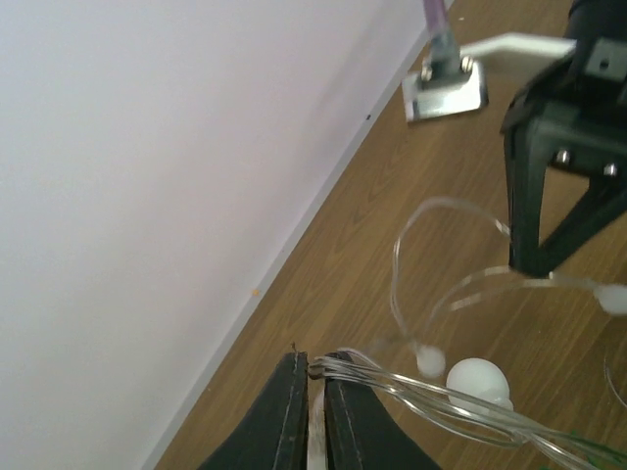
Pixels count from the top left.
Estimate how far from the lens point x=35, y=315 is. Measure in cm. 33.4
What is the depth value of point x=582, y=416? Measure in cm. 23.0
How far into the scene is point x=162, y=62, counting from the camera? Measure in cm. 33.2
Where along the depth axis is point x=221, y=408, counting from the camera? Measure in cm. 40.1
Which of point x=100, y=157 or point x=305, y=284 is the shorter distance from the camera? point x=100, y=157
Could you check if point x=20, y=29 is closer to the camera than 64 centimeters? yes
